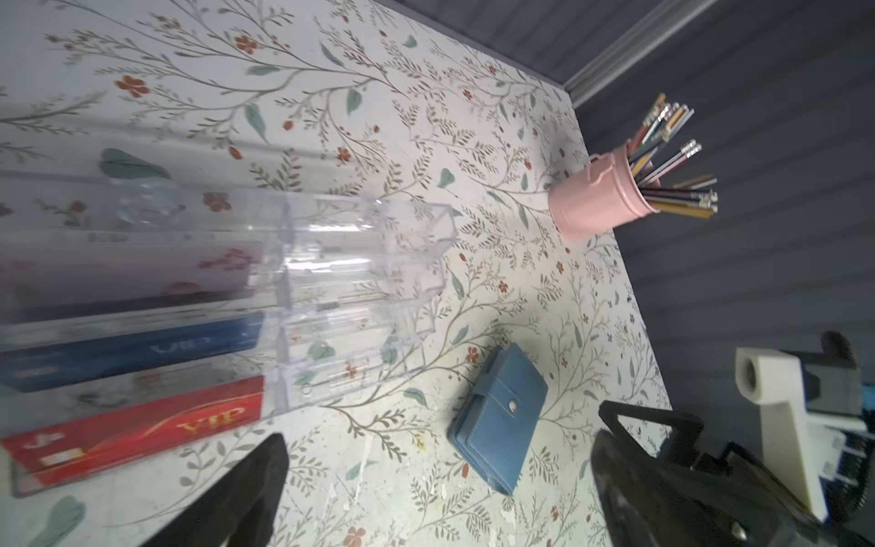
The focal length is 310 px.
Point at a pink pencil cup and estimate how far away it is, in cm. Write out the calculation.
Position in the image: (597, 200)
Opposite edges: (586, 166), (610, 228)
Span in pixels = sqrt((610 - 586)**2 + (228 - 166)**2) = 66 px
Physical span ~ 8.7 cm
Depth = focal length * physical span / span in pixels = 310 * 8.7 / 66 = 40.9 cm
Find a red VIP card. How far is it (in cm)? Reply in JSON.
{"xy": [144, 436], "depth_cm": 14.7}
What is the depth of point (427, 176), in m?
0.333
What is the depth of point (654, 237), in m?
0.579
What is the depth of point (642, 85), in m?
0.575
